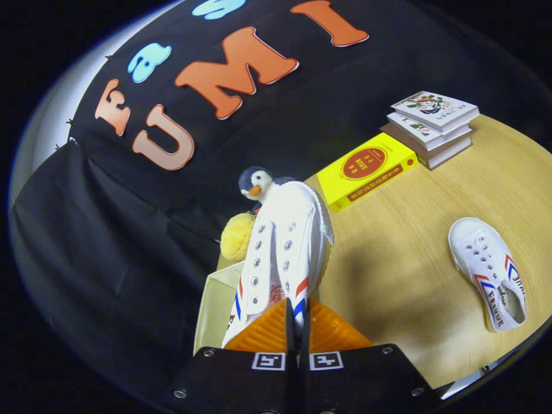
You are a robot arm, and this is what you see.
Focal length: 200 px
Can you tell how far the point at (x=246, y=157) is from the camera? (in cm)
80.4 centimetres.
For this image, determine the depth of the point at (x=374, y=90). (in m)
0.533 metres.
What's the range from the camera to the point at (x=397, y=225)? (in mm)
351 millimetres.
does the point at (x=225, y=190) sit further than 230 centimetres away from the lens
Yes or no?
No.
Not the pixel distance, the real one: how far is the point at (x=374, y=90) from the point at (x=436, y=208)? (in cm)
53.6 centimetres.
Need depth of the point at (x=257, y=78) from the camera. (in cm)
55.8 centimetres.
